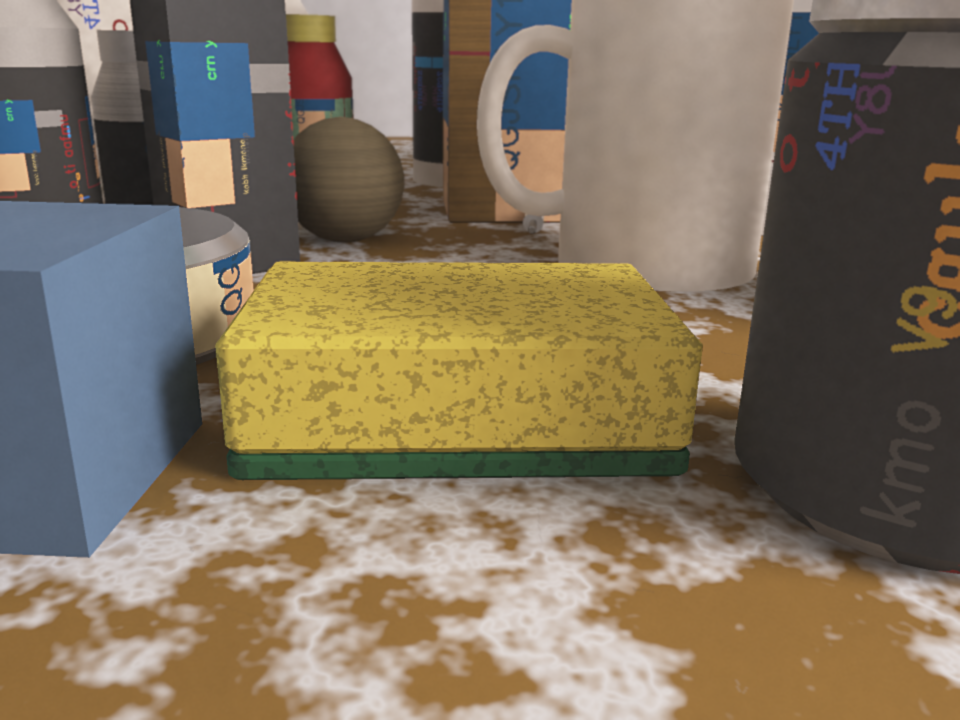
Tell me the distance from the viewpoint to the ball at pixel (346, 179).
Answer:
14.3 inches
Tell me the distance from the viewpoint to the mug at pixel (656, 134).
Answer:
12.2 inches
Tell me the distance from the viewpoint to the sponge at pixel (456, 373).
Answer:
6.9 inches
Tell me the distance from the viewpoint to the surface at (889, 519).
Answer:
5.9 inches
